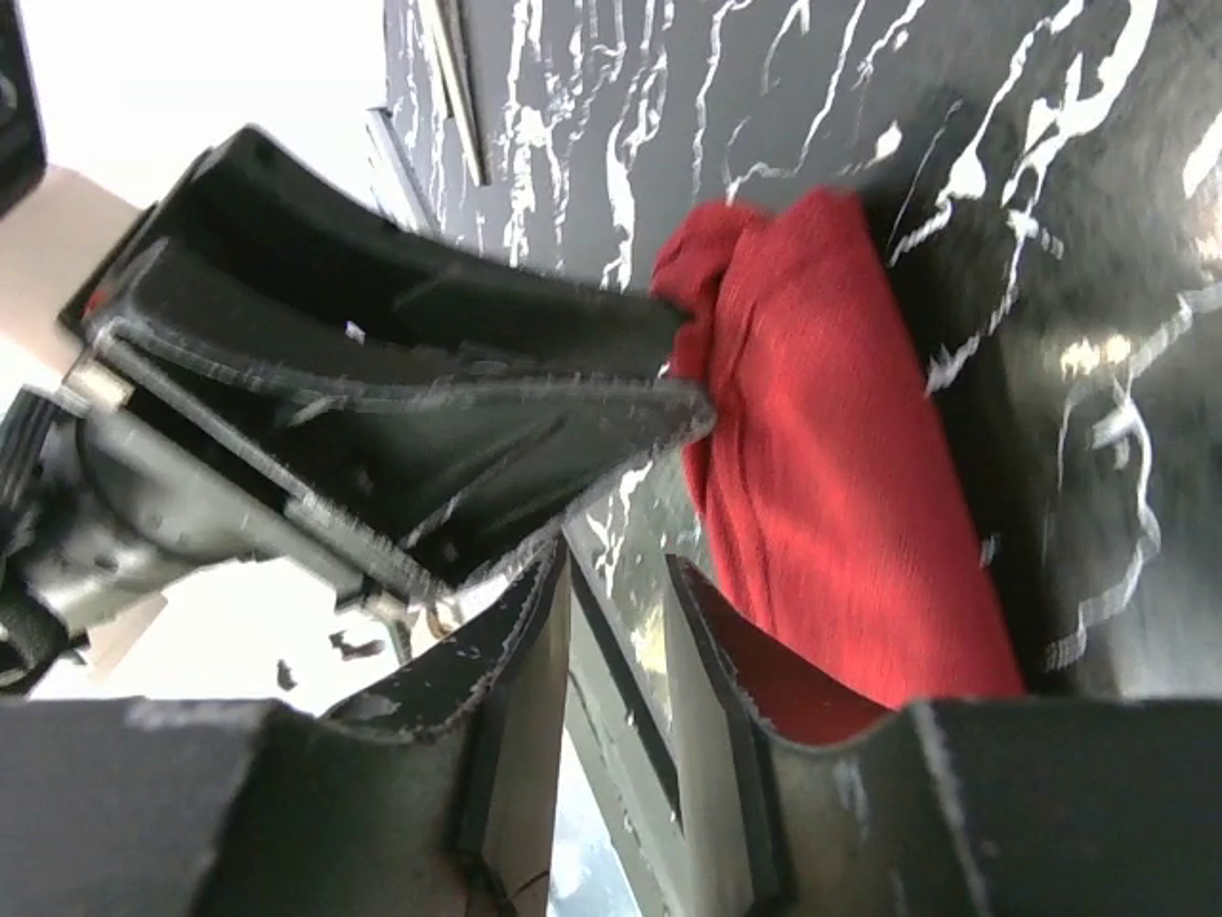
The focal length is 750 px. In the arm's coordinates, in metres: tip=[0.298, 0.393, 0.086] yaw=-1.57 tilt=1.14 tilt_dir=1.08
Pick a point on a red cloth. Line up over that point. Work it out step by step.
Red cloth: pixel (825, 486)
Where the gripper would land: (801, 508)
Error right in the picture ≈ 0.009 m
Error up in the picture ≈ 0.009 m
Picture right, in the arm's axes = (cos(yaw), sin(yaw)) = (cos(-1.57), sin(-1.57)) = (0.001, -1.000)
Picture up, in the arm's axes = (-sin(yaw), cos(yaw)) = (1.000, 0.001)
Move = error right * picture right + error up * picture up = 0.009 * (0.001, -1.000) + 0.009 * (1.000, 0.001) = (0.009, -0.009) m
Target = tip + move = (0.298, 0.393) + (0.009, -0.009) = (0.307, 0.384) m
Distance to move = sqrt(0.009^2 + (-0.009)^2) = 0.013 m
Lined up before the move (within 0.02 m)? 0.013 < 0.02, so yes
